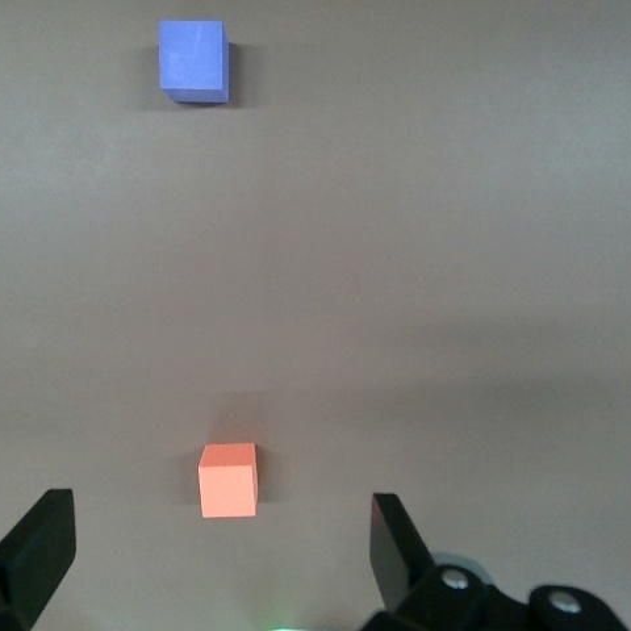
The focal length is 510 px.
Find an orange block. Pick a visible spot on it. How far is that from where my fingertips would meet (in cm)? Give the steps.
Where the fingertips would meet: pixel (227, 502), depth ≈ 16.4 cm
Orange block: pixel (226, 466), depth ≈ 56.9 cm
Ahead = object depth - fingertip depth = 56.9 - 16.4 = 40.5 cm
Right of the fingertips ≈ -2.8 cm
Down from the fingertips ≈ 10.6 cm
Total distance = sqrt(ahead^2 + right^2 + down^2) = sqrt(40.5^2 + (-2.8)^2 + 10.6^2) = 42.0 cm
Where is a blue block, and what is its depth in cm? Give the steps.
Pixel: (192, 46)
Edges: (159, 62), (228, 62)
Apparent size = 228 - 159 = 69 px
Real size ≈ 6.5 cm
Distance from the camera = focal length * real size / apparent size = 510 * 6.5 / 69 = 48.0 cm
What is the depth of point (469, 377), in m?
0.594
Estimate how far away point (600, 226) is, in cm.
55.5
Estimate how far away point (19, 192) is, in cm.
56.5
